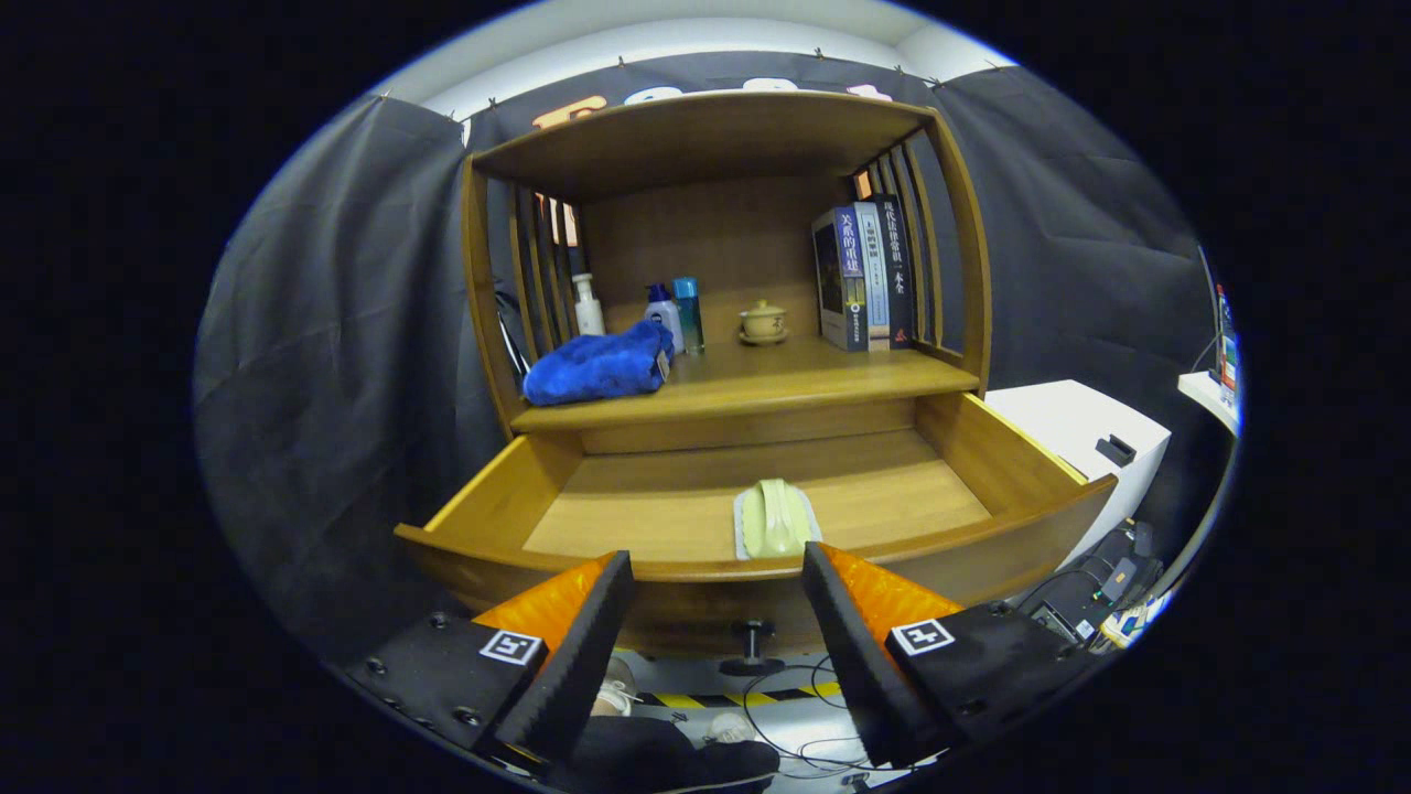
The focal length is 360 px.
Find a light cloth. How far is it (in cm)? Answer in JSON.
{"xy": [775, 518], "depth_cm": 31.3}
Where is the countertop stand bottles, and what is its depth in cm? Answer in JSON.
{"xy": [672, 315], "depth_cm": 59.3}
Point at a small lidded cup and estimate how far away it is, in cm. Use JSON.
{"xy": [763, 322], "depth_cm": 58.5}
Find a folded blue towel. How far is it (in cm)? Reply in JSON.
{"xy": [599, 366], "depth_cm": 39.2}
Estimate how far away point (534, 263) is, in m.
0.43
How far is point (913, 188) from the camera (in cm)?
34.3
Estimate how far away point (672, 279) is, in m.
0.65
